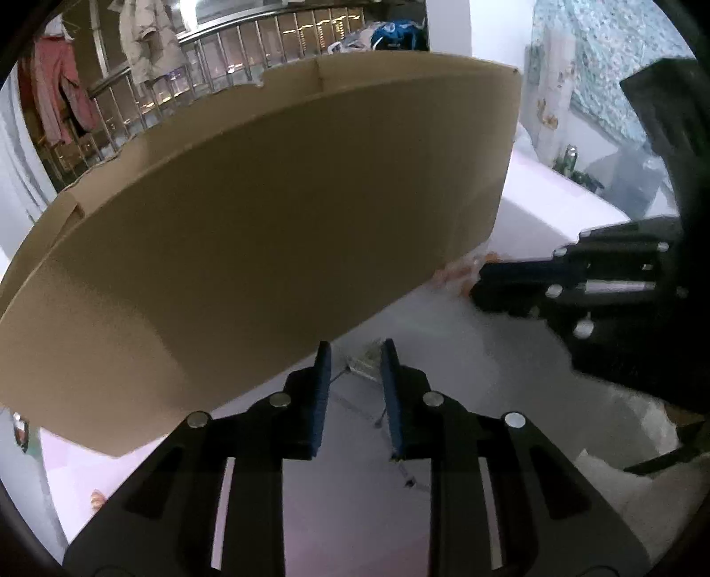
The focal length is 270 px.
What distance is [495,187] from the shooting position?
0.128 m

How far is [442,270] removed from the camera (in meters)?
0.153

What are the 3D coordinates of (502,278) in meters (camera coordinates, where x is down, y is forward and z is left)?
(-0.003, 0.124, -0.073)

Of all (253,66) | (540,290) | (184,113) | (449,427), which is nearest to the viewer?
(449,427)

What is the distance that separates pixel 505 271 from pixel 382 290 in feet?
0.211

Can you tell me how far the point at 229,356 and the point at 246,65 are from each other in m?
2.296

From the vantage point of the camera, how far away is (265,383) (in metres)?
0.123

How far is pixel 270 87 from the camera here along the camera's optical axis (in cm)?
19.9

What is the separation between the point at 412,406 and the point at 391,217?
64mm

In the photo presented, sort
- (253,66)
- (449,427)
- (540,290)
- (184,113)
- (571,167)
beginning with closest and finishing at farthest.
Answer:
(449,427) < (540,290) < (184,113) < (571,167) < (253,66)

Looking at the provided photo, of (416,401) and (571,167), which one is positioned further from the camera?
(571,167)

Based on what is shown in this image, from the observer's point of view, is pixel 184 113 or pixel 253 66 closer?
pixel 184 113

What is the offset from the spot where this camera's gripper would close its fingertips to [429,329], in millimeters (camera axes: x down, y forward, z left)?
(-11, 5, -37)

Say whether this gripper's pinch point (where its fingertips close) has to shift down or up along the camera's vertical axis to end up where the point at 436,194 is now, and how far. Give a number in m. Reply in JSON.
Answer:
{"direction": "up", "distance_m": 0.070}

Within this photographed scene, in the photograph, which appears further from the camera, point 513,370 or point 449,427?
point 513,370

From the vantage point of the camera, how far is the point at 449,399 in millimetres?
73

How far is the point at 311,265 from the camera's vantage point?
89mm

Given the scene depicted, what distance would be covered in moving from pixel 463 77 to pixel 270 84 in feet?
0.684

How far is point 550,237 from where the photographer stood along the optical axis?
16.2cm

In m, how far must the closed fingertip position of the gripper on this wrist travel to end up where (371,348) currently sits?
0.008

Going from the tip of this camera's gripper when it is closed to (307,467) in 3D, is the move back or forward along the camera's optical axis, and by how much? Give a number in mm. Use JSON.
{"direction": "back", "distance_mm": 29}

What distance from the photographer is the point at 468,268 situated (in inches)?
6.04

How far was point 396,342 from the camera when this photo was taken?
13.3cm

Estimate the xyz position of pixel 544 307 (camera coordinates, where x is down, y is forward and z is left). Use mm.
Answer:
(10, 98, -81)

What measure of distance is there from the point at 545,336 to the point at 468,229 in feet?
0.243

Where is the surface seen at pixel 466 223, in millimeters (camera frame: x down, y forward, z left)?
(-32, 133, -57)

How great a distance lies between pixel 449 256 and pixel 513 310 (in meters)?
0.047
